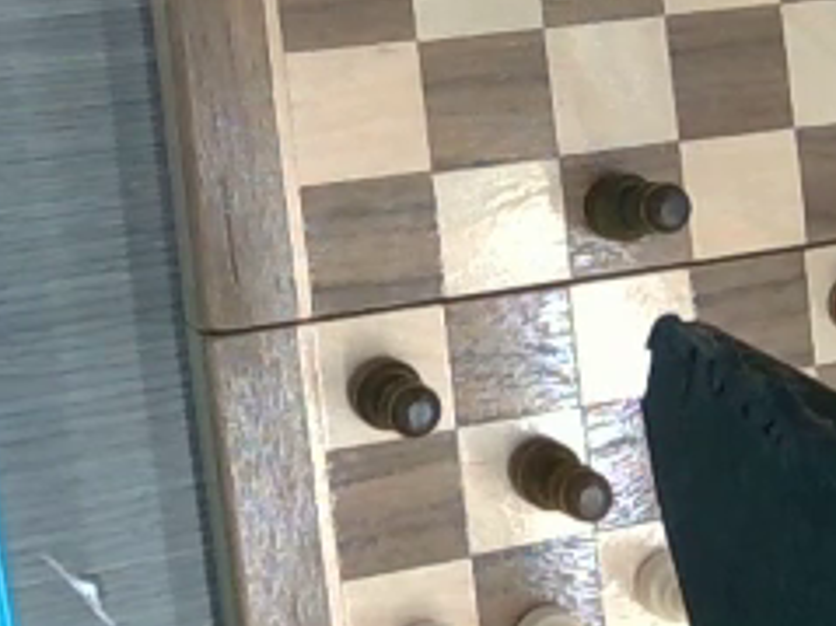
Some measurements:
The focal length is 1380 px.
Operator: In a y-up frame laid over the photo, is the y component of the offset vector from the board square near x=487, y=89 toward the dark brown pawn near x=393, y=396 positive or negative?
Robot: Negative
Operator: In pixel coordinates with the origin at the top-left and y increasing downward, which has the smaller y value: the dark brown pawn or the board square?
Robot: The board square
